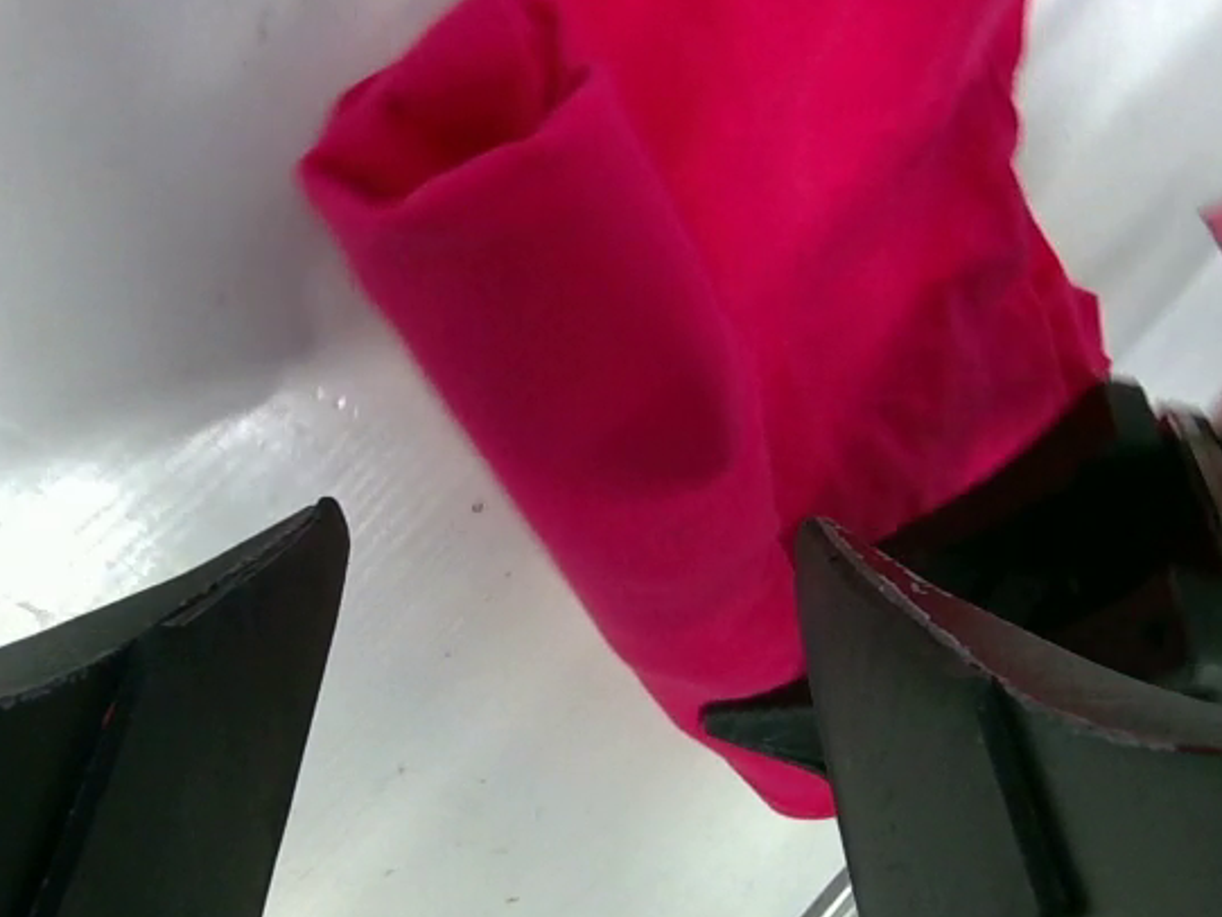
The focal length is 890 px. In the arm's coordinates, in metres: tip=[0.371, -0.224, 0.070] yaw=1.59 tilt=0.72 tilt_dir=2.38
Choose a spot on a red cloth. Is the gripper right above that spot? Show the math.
Red cloth: pixel (563, 310)
Going straight down, the gripper lands at: (498, 470)
Gap right in the image ≈ 0.012 m
Gap up in the image ≈ 0.032 m
Image right, in the arm's axes = (cos(yaw), sin(yaw)) = (cos(1.59), sin(1.59)) = (-0.019, 1.000)
Image up, in the arm's axes = (-sin(yaw), cos(yaw)) = (-1.000, -0.019)
Move = gap right × image right + gap up × image up = 0.012 × (-0.019, 1.000) + 0.032 × (-1.000, -0.019) = (-0.032, 0.011) m
New position = tip + move = (0.371, -0.224) + (-0.032, 0.011) = (0.339, -0.213) m
Length of the move = √((-0.032)² + 0.011²) = 0.034 m
Lined up (within 0.02 m)? 0.034 ≥ 0.02, so no
